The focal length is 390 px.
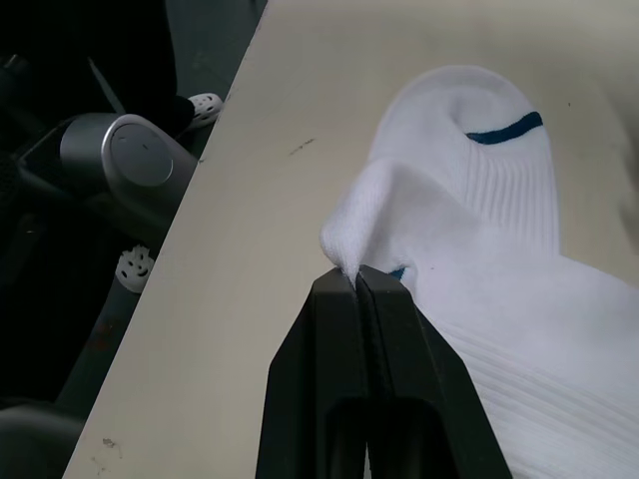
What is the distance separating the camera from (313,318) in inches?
2.79

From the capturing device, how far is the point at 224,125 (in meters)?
0.179

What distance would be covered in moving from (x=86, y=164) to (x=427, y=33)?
0.270 meters

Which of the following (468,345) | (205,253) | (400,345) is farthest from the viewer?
(205,253)

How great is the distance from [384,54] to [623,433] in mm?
181

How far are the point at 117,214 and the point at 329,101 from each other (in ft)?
0.768

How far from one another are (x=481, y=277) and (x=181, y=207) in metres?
0.116

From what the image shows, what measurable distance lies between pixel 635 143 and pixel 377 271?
16.4 centimetres

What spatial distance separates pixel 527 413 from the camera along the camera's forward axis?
0.342 ft

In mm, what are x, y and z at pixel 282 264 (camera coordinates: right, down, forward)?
(-13, 10, 141)

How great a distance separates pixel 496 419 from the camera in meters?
0.103

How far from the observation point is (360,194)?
0.114 meters

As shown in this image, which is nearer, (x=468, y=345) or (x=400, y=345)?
(x=400, y=345)

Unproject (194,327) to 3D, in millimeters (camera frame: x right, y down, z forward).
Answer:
(-43, 31, 134)

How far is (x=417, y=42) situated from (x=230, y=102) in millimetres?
103

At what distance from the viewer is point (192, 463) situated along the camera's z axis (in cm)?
11.5

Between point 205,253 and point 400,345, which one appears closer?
point 400,345

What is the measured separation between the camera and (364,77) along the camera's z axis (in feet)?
0.625

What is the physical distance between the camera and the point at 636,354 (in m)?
0.116

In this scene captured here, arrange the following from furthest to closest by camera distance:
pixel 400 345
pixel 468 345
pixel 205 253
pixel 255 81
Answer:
pixel 255 81, pixel 205 253, pixel 468 345, pixel 400 345

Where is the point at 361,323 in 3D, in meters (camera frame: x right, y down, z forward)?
(0.008, 0.016, 0.073)

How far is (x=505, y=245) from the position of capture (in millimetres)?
135

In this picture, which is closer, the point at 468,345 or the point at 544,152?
the point at 468,345
